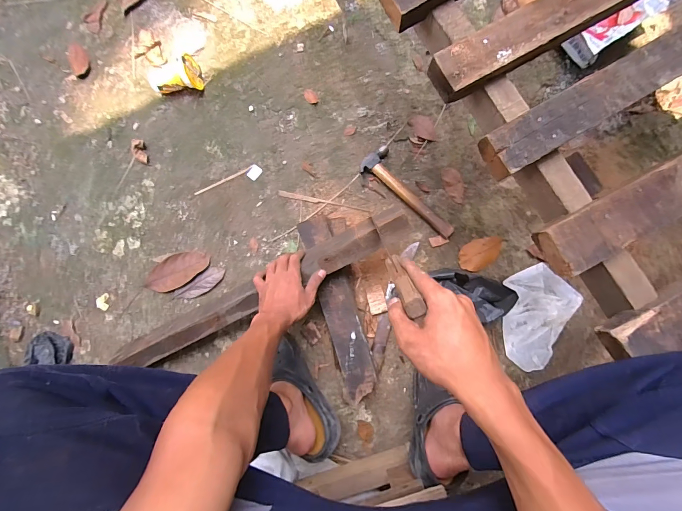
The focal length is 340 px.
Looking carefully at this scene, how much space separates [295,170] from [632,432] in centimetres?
67.7

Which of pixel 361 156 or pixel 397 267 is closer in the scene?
pixel 397 267

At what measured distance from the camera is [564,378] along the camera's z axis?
46.6cm

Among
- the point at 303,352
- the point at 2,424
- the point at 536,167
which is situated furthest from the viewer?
the point at 303,352

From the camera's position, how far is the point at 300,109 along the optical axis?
2.506 feet

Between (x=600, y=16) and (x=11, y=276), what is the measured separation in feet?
3.829

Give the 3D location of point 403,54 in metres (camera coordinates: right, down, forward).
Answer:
(0.139, -0.446, 0.751)

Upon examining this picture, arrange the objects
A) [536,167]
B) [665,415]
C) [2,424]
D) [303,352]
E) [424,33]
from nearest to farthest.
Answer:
[2,424] → [665,415] → [536,167] → [424,33] → [303,352]

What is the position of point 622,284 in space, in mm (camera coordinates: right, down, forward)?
(362, 37, 434)

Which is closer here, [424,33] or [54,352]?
[424,33]

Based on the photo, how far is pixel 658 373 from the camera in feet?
1.160

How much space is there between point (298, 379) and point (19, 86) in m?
0.898

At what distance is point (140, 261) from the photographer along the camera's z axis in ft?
2.431

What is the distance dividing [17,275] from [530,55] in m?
1.056

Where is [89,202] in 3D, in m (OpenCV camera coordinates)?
(-0.561, -0.119, 0.755)

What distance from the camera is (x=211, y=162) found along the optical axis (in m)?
0.762

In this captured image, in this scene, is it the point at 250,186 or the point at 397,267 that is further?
the point at 250,186

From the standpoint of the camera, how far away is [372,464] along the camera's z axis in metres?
0.674

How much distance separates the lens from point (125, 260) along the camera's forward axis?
74.2cm

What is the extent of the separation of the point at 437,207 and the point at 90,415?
0.681 m

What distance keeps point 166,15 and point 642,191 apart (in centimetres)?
97.4

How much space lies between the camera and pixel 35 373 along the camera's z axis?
259 mm

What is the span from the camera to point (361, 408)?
0.721 metres
